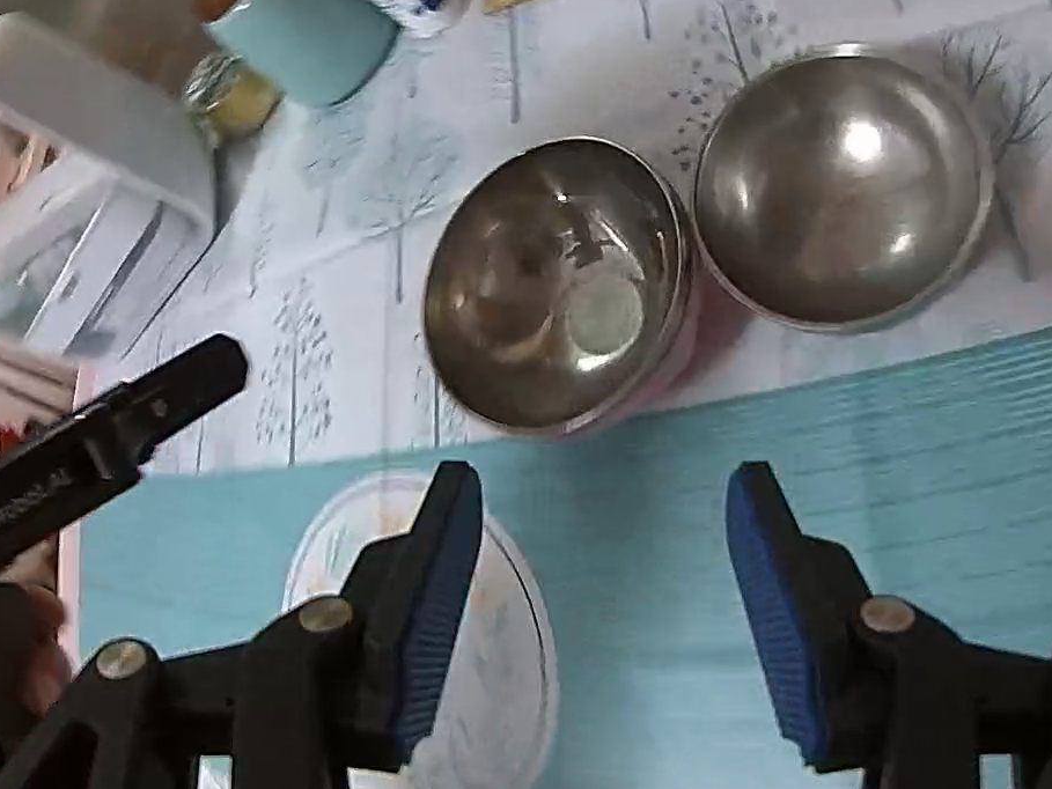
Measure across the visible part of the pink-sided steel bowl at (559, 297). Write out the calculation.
True size: about 11.9 cm
Edges: (456, 404), (657, 174)
Apparent size = sqrt((657 - 456)^2 + (404 - 174)^2) = 305 px
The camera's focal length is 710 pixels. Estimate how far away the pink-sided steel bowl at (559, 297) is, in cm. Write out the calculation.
Depth = focal length * true size / apparent size = 710 * 11.9 / 305 = 27.7 cm
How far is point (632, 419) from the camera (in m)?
0.30
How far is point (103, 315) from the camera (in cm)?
53.6
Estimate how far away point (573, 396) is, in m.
0.26
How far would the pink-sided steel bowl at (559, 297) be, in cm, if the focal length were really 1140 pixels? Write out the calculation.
Depth = focal length * true size / apparent size = 1140 * 11.9 / 305 = 44.5 cm
